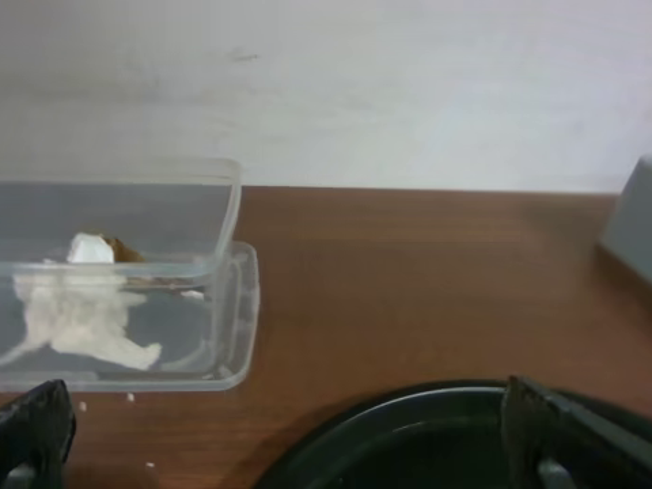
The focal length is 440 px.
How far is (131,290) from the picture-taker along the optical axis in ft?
0.869

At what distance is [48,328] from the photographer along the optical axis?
0.952ft

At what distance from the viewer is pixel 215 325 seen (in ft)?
1.111

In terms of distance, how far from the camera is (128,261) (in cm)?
35.7

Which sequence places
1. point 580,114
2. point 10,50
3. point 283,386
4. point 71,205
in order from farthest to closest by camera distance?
point 580,114 → point 10,50 → point 71,205 → point 283,386

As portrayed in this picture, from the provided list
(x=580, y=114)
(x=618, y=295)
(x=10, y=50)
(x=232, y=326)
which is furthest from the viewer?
(x=580, y=114)

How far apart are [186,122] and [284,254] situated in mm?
239

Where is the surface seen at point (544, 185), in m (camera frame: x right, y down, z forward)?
(0.315, -0.086, 0.666)

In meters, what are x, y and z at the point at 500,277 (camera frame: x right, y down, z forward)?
(0.177, 0.034, 0.465)

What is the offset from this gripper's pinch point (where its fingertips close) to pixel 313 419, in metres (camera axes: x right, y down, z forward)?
(-0.001, 0.084, 0.203)

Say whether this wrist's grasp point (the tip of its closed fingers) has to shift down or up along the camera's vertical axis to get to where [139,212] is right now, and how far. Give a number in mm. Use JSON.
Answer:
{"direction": "up", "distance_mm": 65}

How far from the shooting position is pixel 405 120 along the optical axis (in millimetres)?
596

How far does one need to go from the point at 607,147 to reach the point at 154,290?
64.8cm

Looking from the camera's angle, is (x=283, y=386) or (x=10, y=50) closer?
(x=283, y=386)

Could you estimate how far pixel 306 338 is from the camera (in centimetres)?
36.5

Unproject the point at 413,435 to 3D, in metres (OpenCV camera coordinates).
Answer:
(0.056, 0.124, 0.290)

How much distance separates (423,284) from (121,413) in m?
0.291

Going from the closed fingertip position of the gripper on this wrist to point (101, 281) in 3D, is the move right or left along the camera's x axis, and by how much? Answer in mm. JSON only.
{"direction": "left", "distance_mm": 125}

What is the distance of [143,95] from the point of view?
1.787ft

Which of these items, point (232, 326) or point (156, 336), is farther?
point (232, 326)

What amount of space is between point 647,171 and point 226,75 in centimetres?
49.0

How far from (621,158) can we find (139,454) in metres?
0.711

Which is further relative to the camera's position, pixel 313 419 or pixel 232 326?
pixel 232 326

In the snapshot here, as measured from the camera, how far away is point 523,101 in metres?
0.601

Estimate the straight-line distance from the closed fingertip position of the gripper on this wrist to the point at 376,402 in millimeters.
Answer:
210

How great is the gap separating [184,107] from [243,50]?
105mm

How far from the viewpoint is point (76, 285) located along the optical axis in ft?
0.846
